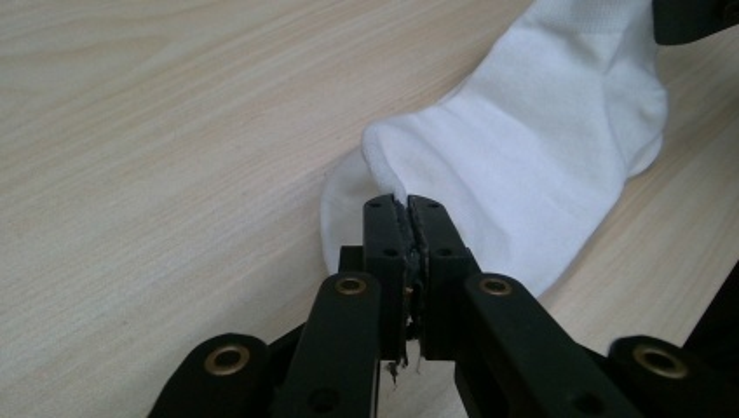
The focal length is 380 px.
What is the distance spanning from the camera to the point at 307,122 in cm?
16.4

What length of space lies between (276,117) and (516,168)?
0.335ft

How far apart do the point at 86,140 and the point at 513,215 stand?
0.531ft

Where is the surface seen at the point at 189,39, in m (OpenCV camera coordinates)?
(-0.083, -0.079, 0.174)

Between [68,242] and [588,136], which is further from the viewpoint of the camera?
[588,136]

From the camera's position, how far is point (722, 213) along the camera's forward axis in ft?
0.604

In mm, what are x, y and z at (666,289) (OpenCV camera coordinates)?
(126, 35, 158)

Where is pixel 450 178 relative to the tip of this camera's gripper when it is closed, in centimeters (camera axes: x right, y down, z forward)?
(1.7, -1.7, 1.3)

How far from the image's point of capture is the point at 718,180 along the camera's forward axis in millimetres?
194

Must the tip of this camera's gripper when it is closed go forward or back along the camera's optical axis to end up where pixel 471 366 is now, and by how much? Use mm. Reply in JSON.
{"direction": "back", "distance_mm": 43}

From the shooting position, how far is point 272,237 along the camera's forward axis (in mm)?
138

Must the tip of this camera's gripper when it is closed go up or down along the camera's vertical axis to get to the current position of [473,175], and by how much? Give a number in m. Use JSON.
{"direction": "up", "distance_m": 0.019}

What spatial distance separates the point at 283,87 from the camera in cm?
17.1

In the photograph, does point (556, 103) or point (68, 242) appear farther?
point (556, 103)

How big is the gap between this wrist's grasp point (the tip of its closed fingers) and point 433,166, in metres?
0.026

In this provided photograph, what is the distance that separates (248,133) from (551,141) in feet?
0.417

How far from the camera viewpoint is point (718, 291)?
164mm

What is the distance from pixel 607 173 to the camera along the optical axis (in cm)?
15.3

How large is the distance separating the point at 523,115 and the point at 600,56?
0.046m

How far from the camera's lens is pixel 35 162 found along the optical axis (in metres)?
0.135

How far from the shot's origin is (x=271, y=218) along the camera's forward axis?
0.142 metres

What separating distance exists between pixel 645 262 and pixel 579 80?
8.4cm

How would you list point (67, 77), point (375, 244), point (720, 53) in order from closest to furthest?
point (375, 244) < point (67, 77) < point (720, 53)

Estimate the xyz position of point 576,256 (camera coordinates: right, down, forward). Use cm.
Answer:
(8.8, 2.0, 15.8)

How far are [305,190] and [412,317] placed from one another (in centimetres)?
8.1

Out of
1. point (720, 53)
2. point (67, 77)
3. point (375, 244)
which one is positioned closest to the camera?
point (375, 244)

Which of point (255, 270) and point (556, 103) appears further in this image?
point (556, 103)
